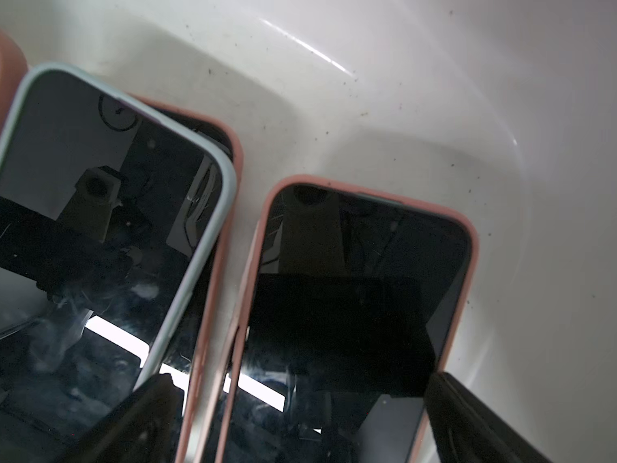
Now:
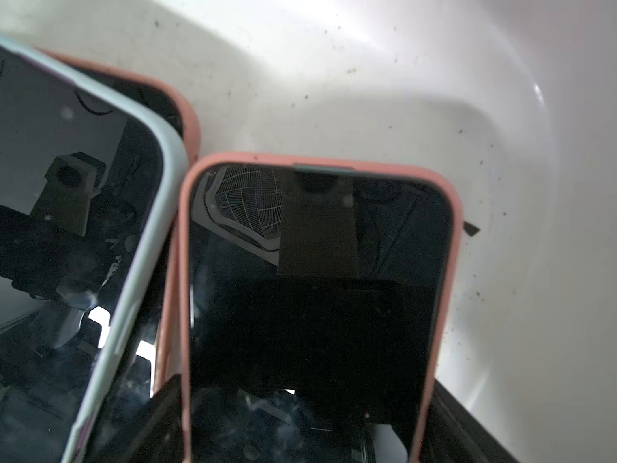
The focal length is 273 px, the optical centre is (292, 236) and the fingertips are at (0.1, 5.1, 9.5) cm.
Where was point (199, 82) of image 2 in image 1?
[240, 118]
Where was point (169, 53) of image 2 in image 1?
[218, 95]
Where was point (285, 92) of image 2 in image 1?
[309, 128]
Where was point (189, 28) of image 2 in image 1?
[235, 76]
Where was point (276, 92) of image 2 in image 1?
[302, 128]
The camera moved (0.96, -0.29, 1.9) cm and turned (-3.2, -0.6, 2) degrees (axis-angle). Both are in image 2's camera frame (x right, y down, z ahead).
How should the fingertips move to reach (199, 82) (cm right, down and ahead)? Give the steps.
In image 1: (240, 118)
Lens distortion: small
With the camera's turn undone = (240, 118) rotated by (3.2, 0.6, -2) degrees = (237, 102)
Parallax in x = 237 - 199 = 38 px
Pixels from centre = 237 - 292 = -55 px
Depth = (focal length * move right - pixels from centre * move ahead) / parallax = (273 * 0.96 - (-55) * 1.9) / 38 = (262.08 - (-104.5)) / 38 = 366.58 / 38 = 9.6 cm
Right of the camera ≈ -3.3 cm
Down from the camera ≈ -5.1 cm
From the fingertips = (right, down, depth) - fingertips = (-3.3, -5.1, 9.6) - (0.1, 5.1, 9.5) = (-3.4, -10.2, 0.1) cm
Is that point where the fingertips would close? no
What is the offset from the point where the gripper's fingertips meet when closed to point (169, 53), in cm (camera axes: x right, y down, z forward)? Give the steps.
In image 1: (218, 95)
Lens distortion: small
With the camera's turn undone = (218, 95) rotated by (3.2, 0.6, -2) degrees = (214, 78)
Parallax in x = 214 - 169 = 45 px
Pixels from centre = 214 - 292 = -78 px
Depth = (focal length * move right - pixels from centre * move ahead) / parallax = (273 * 0.96 - (-78) * 1.9) / 45 = (262.08 - (-148.2)) / 45 = 410.28 / 45 = 9.1 cm
Right of the camera ≈ -4.1 cm
Down from the camera ≈ -5.7 cm
From the fingertips = (right, down, depth) - fingertips = (-4.1, -5.7, 9.1) - (0.1, 5.1, 9.5) = (-4.2, -10.8, -0.4) cm
Is that point where the fingertips would close? no
